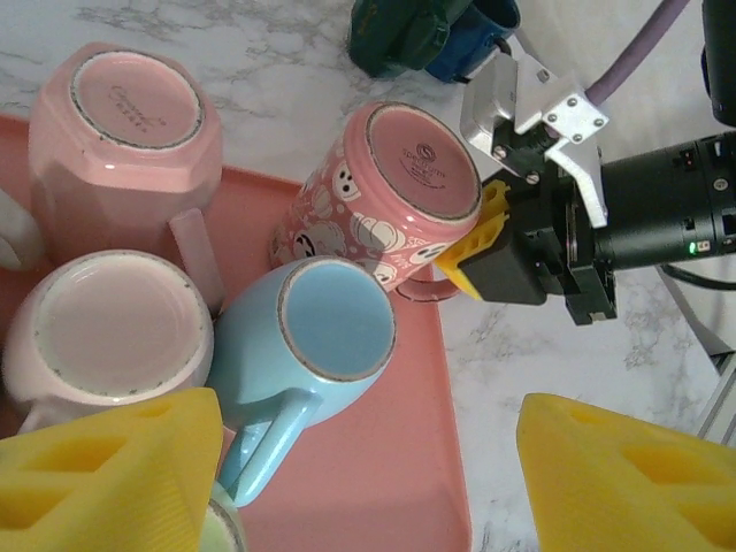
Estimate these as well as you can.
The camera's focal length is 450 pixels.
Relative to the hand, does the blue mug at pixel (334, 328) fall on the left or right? Left
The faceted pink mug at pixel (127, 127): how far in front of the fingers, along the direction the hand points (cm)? 10.4 cm
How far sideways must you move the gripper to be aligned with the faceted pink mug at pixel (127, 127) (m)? Left by 0.093 m
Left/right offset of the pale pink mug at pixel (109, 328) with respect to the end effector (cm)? Left by 8.6 cm
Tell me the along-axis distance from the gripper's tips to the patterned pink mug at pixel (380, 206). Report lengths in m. 0.128 m
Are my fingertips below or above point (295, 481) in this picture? Above
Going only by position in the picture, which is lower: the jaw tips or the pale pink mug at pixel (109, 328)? The jaw tips
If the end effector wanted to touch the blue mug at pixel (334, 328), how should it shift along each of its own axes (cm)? Left by 1.6 cm / down by 4.1 cm / forward by 8.6 cm
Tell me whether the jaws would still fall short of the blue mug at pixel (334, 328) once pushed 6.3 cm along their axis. Yep
